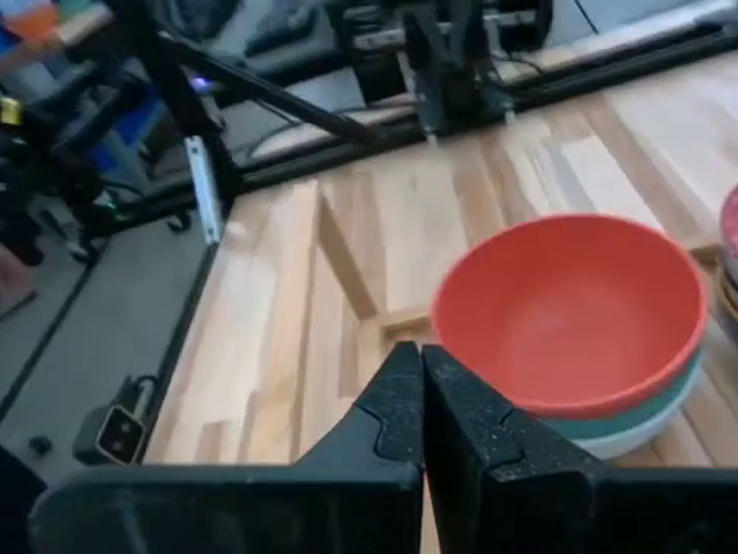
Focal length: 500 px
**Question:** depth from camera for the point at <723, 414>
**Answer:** Roughly 32.2 centimeters.

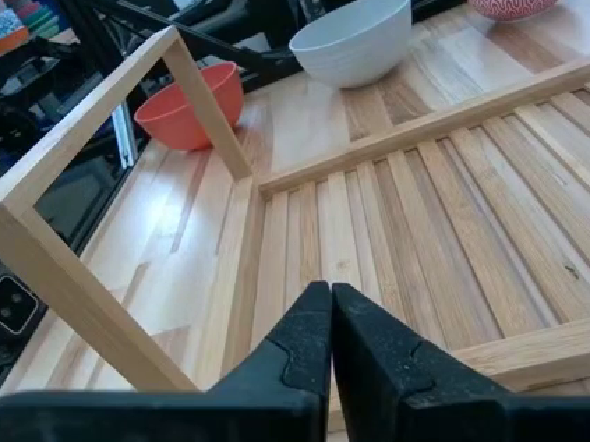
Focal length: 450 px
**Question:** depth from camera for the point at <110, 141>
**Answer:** Roughly 70.4 centimeters.

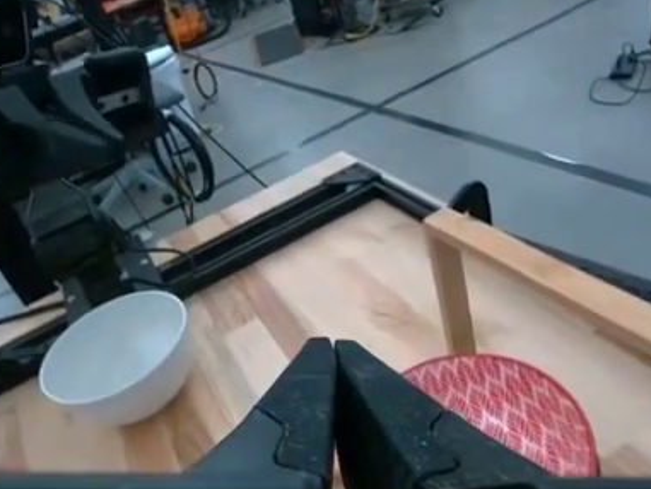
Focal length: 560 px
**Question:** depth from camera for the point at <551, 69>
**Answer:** Roughly 355.7 centimeters.

